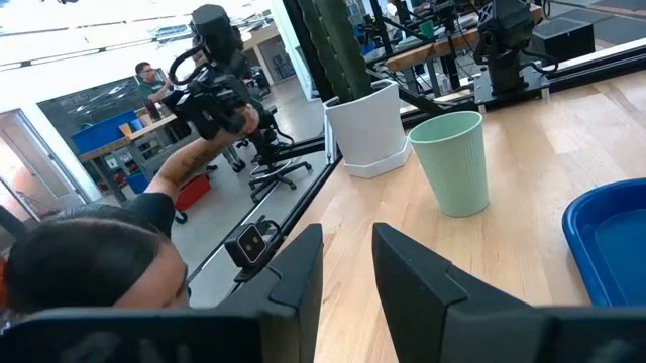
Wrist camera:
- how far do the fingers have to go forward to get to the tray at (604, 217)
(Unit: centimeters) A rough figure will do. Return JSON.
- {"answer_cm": 17}
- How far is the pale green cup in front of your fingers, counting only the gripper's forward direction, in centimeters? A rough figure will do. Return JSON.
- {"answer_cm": 23}
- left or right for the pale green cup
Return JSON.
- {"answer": "right"}
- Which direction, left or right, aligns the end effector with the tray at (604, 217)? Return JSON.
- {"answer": "right"}
